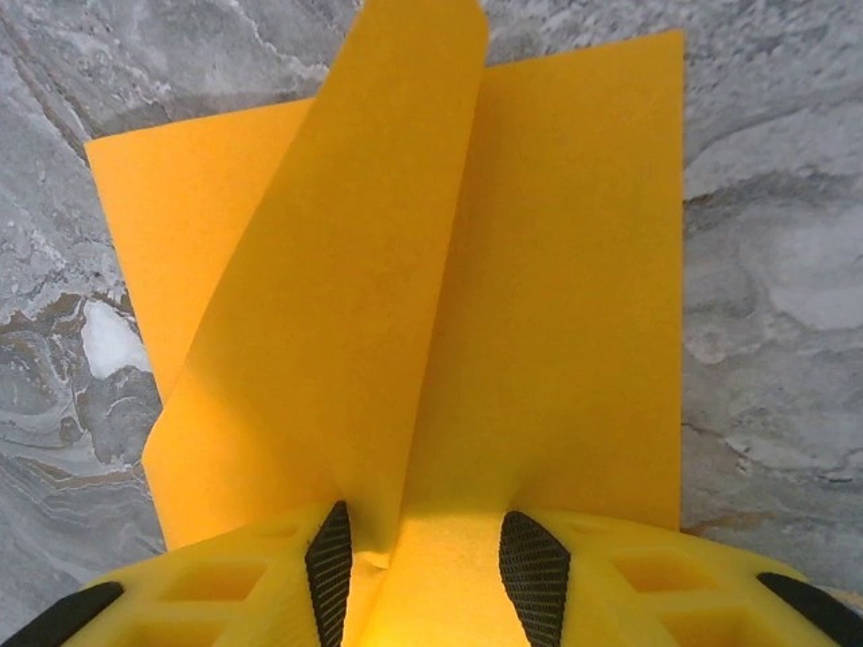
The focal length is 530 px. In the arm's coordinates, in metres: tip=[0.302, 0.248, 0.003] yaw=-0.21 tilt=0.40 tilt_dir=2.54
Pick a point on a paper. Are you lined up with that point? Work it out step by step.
Paper: pixel (540, 270)
Going straight down, the gripper lands at: (439, 523)
Gap right in the picture ~ 0.017 m
Gap up in the picture ~ 0.046 m
Picture right, in the arm's axes = (cos(yaw), sin(yaw)) = (cos(-0.21), sin(-0.21)) = (0.978, -0.208)
Picture up, in the arm's axes = (-sin(yaw), cos(yaw)) = (0.208, 0.978)
Move = gap right * picture right + gap up * picture up = 0.017 * (0.978, -0.208) + 0.046 * (0.208, 0.978) = (0.026, 0.041) m
Goal = tip + move = (0.302, 0.248) + (0.026, 0.041) = (0.328, 0.289) m
Distance to move = sqrt(0.026**2 + 0.041**2) = 0.049 m
Lined up (within 0.02 m)? 0.049 >= 0.02, so no
